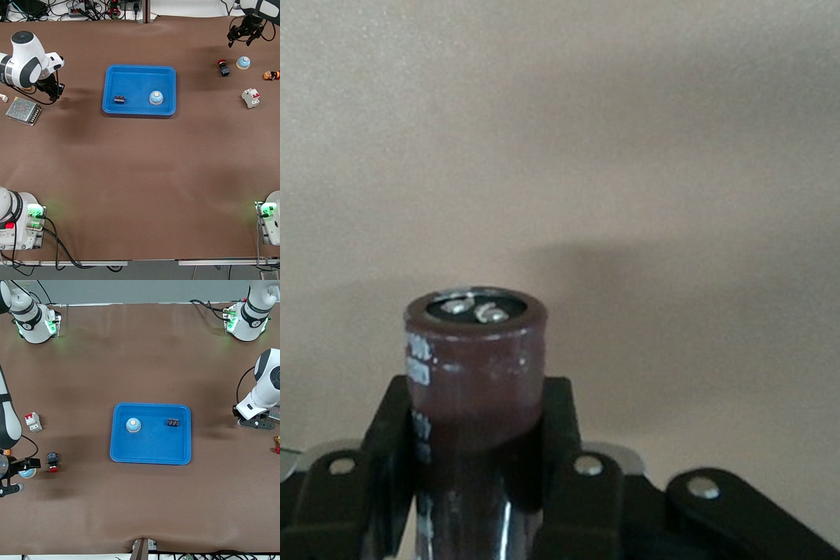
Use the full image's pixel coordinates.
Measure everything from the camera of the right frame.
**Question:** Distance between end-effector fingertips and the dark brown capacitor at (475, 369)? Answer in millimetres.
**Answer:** 48 millimetres, roughly.

